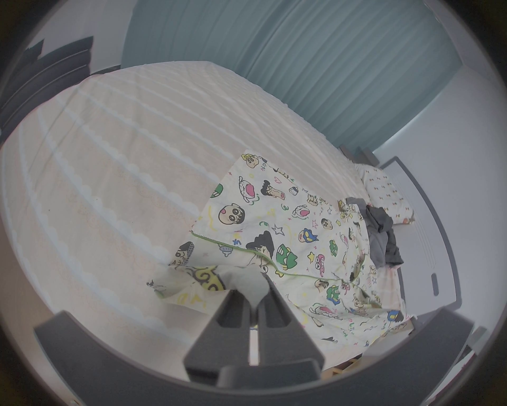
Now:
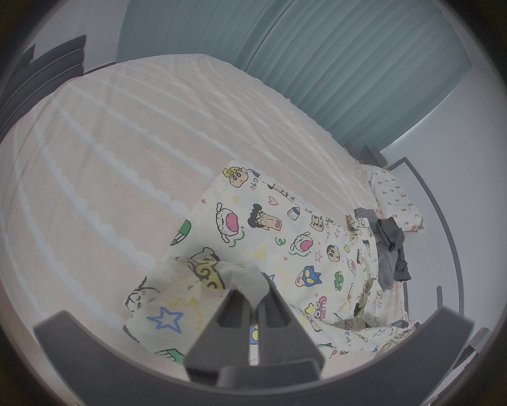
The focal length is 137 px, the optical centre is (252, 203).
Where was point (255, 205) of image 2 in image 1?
[265, 181]
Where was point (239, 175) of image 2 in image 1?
[252, 160]
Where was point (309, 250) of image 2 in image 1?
[306, 216]
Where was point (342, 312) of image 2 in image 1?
[339, 272]
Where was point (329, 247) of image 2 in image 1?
[323, 219]
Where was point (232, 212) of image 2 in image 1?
[250, 183]
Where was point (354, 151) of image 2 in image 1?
[348, 152]
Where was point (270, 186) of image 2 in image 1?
[275, 170]
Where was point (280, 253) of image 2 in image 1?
[285, 215]
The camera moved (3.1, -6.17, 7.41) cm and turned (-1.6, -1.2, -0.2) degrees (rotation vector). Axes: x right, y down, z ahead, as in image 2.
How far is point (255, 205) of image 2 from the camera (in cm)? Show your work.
Same point in image 1: (265, 181)
Lens distortion: small
Without the rotation = (265, 181) rotated by (1.6, 1.2, 0.2) degrees = (268, 177)
Disparity in y = 177 − 205 = -28 px
Pixels from centre = 177 − 203 = -26 px
Depth = (focal length × move down − pixels from centre × move ahead) ÷ disparity = (137 × (-6.17) − (-26) × 7.41) ÷ (-28) = (-845.29 − (-192.66)) ÷ (-28) = -652.63 ÷ (-28) = 23.3 cm
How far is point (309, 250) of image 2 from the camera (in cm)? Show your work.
Same point in image 1: (306, 216)
Lens distortion: small
Without the rotation = (306, 216) rotated by (1.6, 1.2, 0.2) degrees = (309, 212)
Disparity in y = 212 − 250 = -38 px
Pixels from centre = 212 − 203 = 9 px
Depth = (focal length × move down − pixels from centre × move ahead) ÷ disparity = (137 × (-6.17) − 9 × 7.41) ÷ (-38) = (-845.29 − 66.69) ÷ (-38) = -911.98 ÷ (-38) = 24.0 cm
